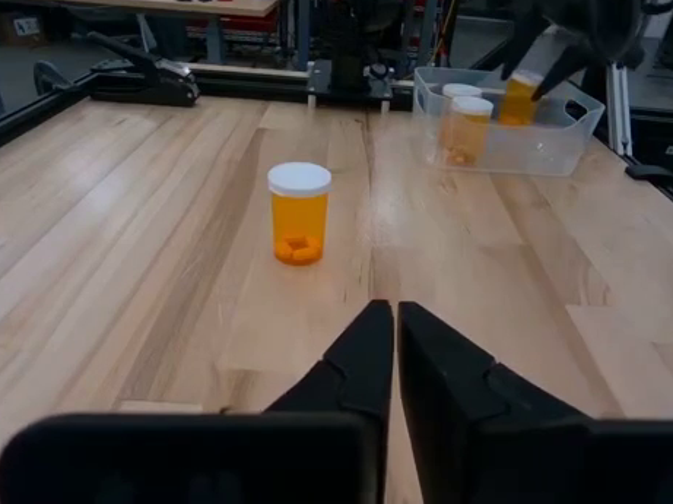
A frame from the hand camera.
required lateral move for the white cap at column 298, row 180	left
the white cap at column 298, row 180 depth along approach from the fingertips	239 millimeters
